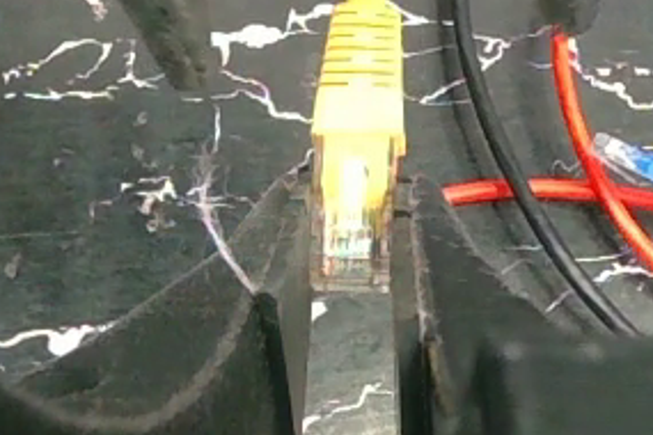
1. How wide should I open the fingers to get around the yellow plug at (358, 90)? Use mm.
13 millimeters
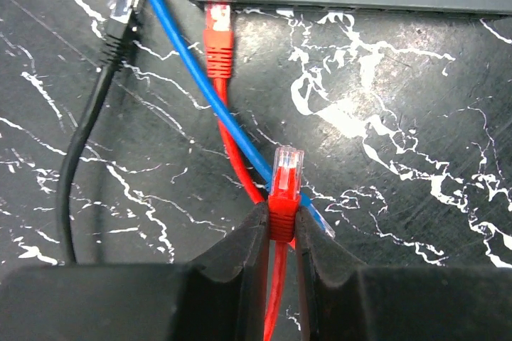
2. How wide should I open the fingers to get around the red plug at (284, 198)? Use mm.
13 millimeters
